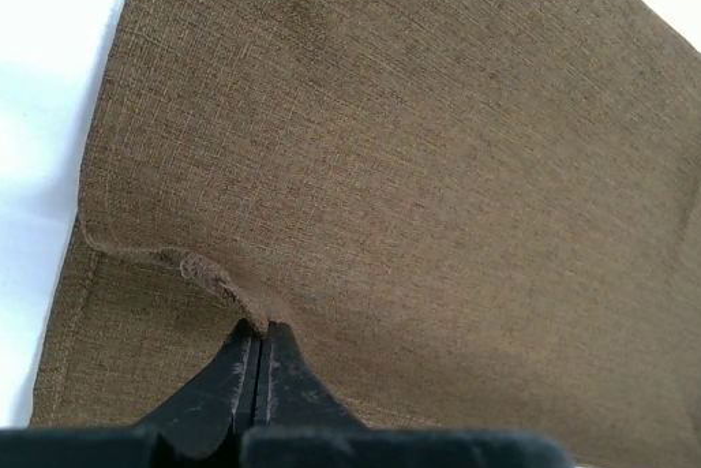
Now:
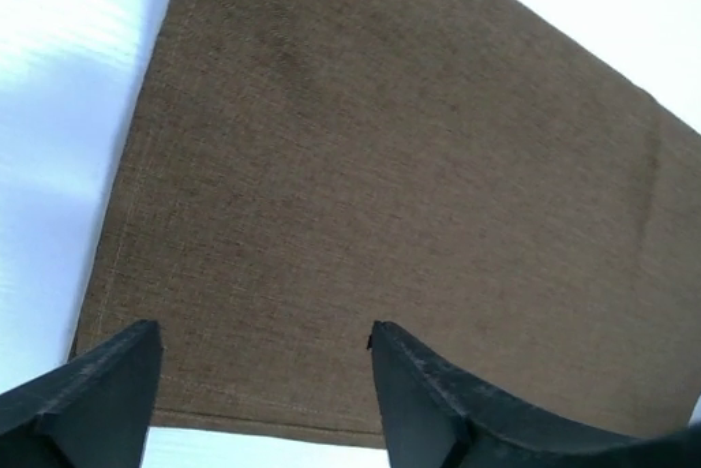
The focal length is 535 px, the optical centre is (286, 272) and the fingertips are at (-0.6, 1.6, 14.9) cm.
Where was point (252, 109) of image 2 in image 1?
[253, 74]
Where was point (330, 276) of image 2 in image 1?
[343, 276]
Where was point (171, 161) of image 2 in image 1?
[152, 138]
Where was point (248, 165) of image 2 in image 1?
[248, 144]
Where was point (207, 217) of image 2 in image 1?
[198, 209]
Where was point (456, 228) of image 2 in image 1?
[486, 218]
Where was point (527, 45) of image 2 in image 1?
out of view
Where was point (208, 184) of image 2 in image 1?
[199, 167]
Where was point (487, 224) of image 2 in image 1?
[520, 213]
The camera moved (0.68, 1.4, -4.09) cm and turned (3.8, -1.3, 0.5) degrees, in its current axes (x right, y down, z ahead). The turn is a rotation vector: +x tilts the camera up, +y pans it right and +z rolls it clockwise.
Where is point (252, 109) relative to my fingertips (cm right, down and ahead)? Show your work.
Same point in image 1: (253, 74)
Lens distortion: small
Corrected for the turn = (253, 74) rotated by (-3.8, 1.3, -0.5) degrees = (264, 114)
Parallax in x = 264 − 252 = 12 px
Pixels from centre = 264 − 286 = -22 px
Depth = (focal length × move right − pixels from centre × move ahead) ÷ parallax = (535 × 0.68 − (-22) × (-4.09)) ÷ 12 = (363.8 − 89.98) ÷ 12 = 273.82 ÷ 12 = 22.8 cm
Right of the camera = (x − centre x) × depth ÷ focal length = (252 − 286) × 22.8 ÷ 535 = -1.4 cm
Down from the camera = (y − centre y) × depth ÷ focal length = (109 − 272) × 22.8 ÷ 535 = -6.9 cm
From the fingertips = (right, down, depth) − fingertips = (-1.4, -6.9, 22.8) − (-0.6, 1.6, 14.9) = (-0.8, -8.5, 7.9) cm
Would the fingertips close on that exact spot? no
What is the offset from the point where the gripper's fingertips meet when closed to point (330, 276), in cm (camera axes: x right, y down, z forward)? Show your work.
Same point in image 1: (343, 276)
Lens distortion: small
Corrected for the turn = (343, 276) rotated by (-3.8, 1.3, -0.5) degrees = (356, 311)
Parallax in y = 311 − 276 = 35 px
Pixels from centre = 311 − 272 = 39 px
Depth = (focal length × move down − pixels from centre × move ahead) ÷ parallax = (535 × 1.4 − 39 × (-4.09)) ÷ 35 = (749 − (-159.51)) ÷ 35 = 908.51 ÷ 35 = 26.0 cm
Right of the camera = (x − centre x) × depth ÷ focal length = (330 − 286) × 26.0 ÷ 535 = 2.1 cm
Down from the camera = (y − centre y) × depth ÷ focal length = (276 − 272) × 26.0 ÷ 535 = 0.2 cm
From the fingertips = (right, down, depth) − fingertips = (2.1, 0.2, 26.0) − (-0.6, 1.6, 14.9) = (2.7, -1.4, 11.1) cm
Would the fingertips close on that exact spot? no
